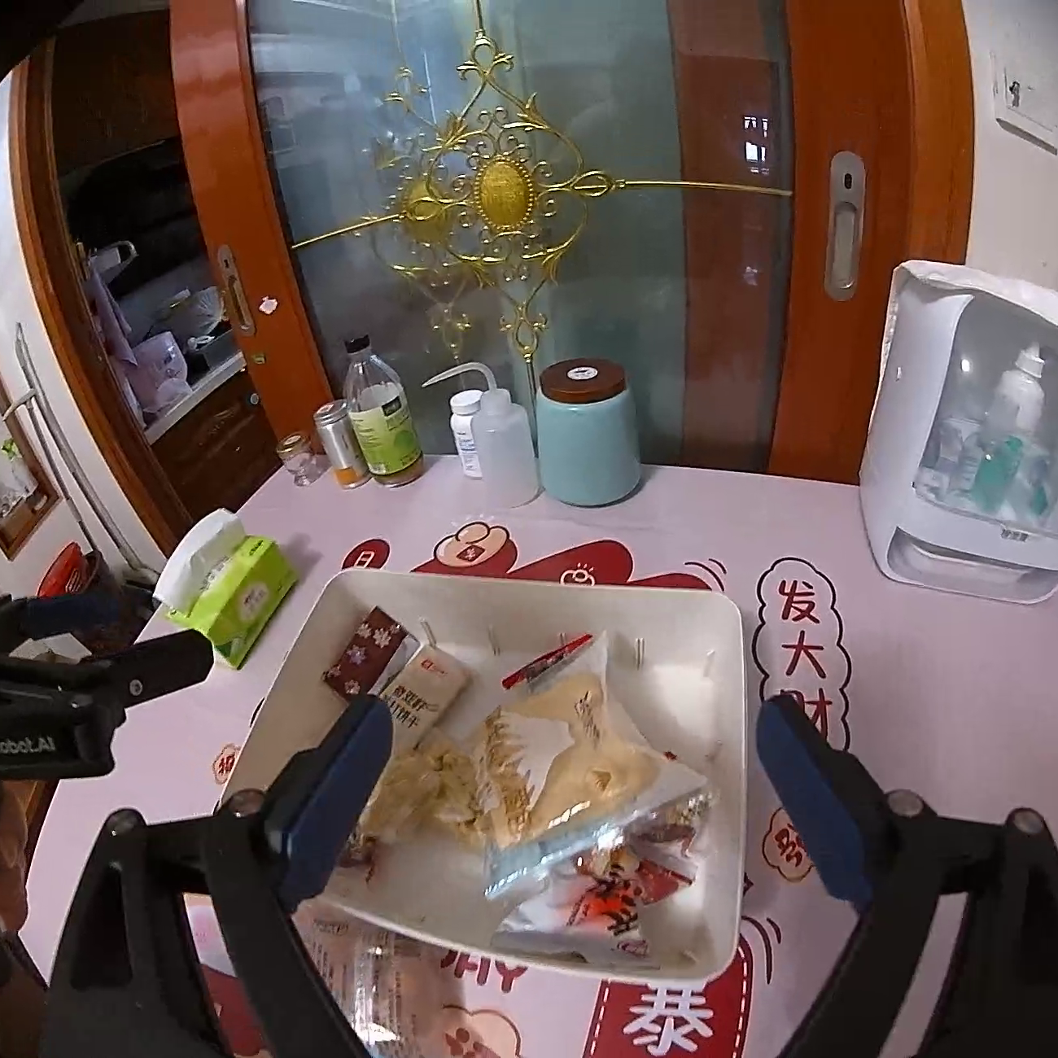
Taking depth into account, the teal jar at column 588, row 439 and the green tissue pack at column 244, row 592 are 0.378 m apart.
Between the white dispenser box at column 985, row 490 and the white square tray at column 687, row 703, the distance is 0.327 m.
The true width of the teal jar is 0.100 m.
